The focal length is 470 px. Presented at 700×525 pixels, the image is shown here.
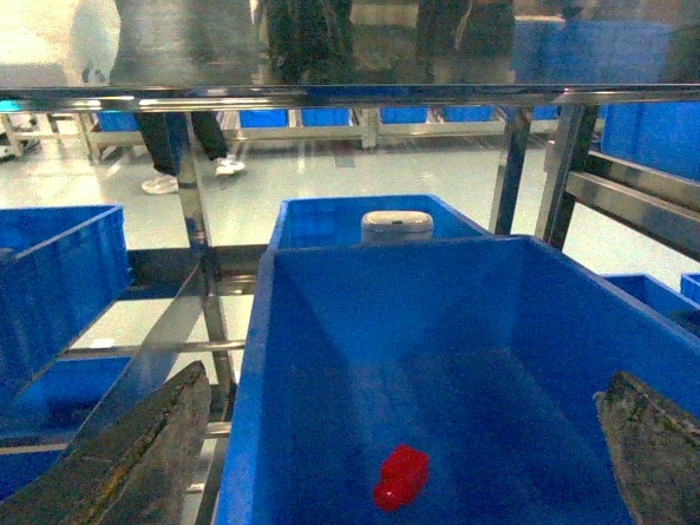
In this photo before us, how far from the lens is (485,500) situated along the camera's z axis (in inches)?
16.91

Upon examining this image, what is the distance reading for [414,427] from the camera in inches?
20.74

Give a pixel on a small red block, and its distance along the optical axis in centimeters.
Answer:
(401, 477), 41.7 centimeters

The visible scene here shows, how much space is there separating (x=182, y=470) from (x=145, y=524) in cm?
1.2

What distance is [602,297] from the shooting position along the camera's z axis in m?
0.461

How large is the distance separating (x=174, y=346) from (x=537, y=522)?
57.9 cm

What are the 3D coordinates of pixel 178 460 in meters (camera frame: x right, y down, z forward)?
(-0.031, 0.036, 0.085)

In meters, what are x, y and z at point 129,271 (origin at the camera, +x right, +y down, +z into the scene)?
(-0.481, 0.021, 1.046)

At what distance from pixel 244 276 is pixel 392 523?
73.9 centimetres

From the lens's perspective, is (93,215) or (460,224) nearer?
(460,224)

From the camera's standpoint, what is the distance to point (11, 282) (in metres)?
0.602

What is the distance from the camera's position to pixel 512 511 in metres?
0.417

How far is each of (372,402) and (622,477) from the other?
0.498 meters

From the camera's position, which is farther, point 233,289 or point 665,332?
point 233,289

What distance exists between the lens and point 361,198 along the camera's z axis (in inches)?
40.31

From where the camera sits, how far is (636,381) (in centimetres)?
9.1

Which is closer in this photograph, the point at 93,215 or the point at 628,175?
the point at 628,175

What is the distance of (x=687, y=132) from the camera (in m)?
0.795
